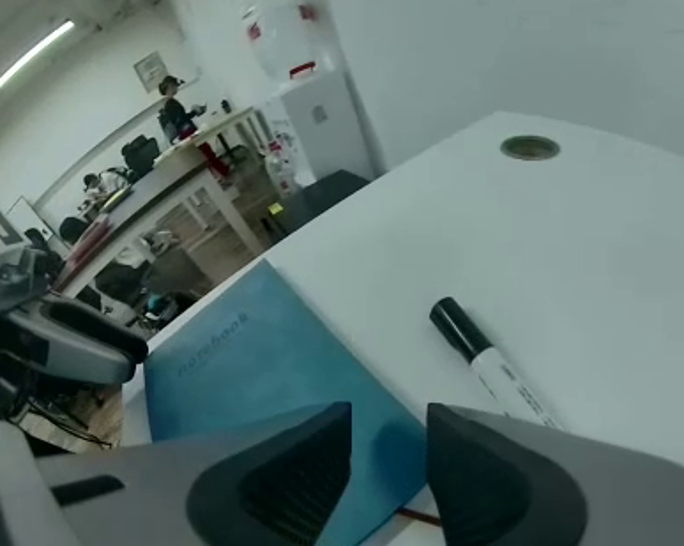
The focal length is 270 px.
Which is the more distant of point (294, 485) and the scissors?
I don't see any scissors in this image.
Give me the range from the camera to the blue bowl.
I can't spot any blue bowl.
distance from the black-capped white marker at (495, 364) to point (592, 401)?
Best guess: 0.055 m.
